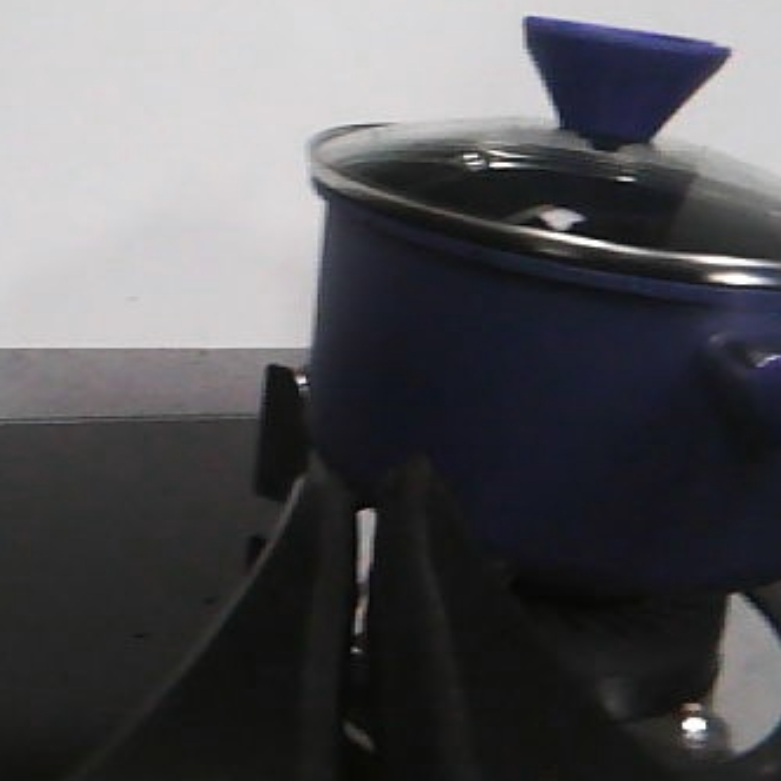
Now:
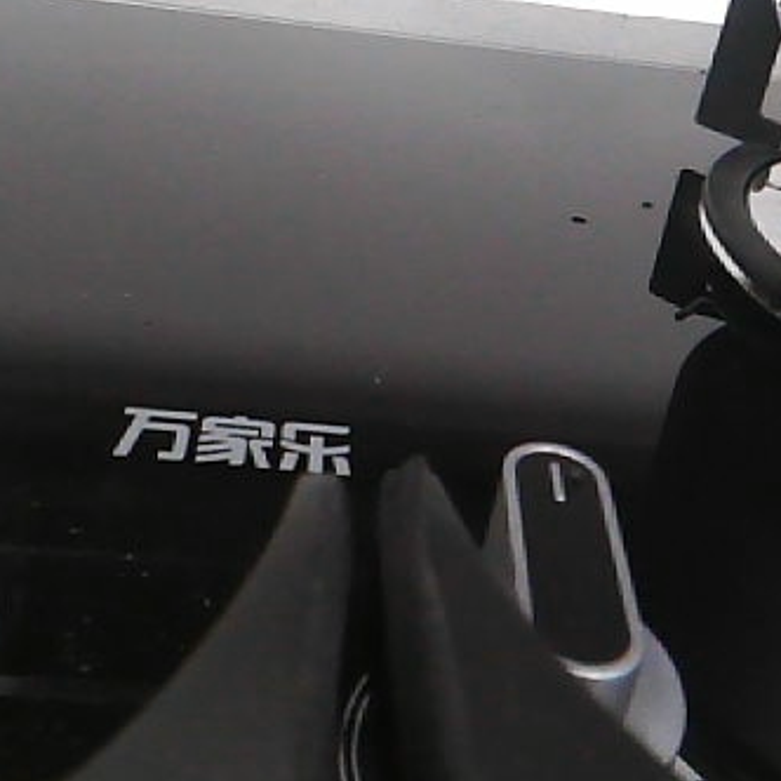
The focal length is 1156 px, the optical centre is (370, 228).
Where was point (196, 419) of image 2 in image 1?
out of view
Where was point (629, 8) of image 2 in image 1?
[205, 344]
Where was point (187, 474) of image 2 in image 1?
out of view
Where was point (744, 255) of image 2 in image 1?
hidden
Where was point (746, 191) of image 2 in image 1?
hidden
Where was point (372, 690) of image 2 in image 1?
on the gripper
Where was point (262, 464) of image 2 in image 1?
out of view
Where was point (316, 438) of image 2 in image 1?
out of view
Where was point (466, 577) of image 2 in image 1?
on the gripper
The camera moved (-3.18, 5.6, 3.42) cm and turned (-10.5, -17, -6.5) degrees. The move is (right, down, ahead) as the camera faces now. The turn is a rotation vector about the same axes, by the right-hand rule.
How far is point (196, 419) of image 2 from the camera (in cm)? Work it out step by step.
In image 1: out of view, so can't triangulate
Depth ≈ 24.1 cm
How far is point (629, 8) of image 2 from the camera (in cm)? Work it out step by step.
In image 1: (205, 344)
Lens distortion: small
Without the rotation = (205, 344) rotated by (10.5, 17, 6.5) degrees = (551, 131)
Shift in y = 131 − 8 = 123 px
Pixels from centre = 131 − 228 = -97 px
Depth = (focal length × move down − pixels from centre × move ahead) ÷ shift = (1156 × 5.6 − (-97) × 3.42) ÷ 123 = (6473.6 − (-331.74)) ÷ 123 = 6805.34 ÷ 123 = 55.3 cm
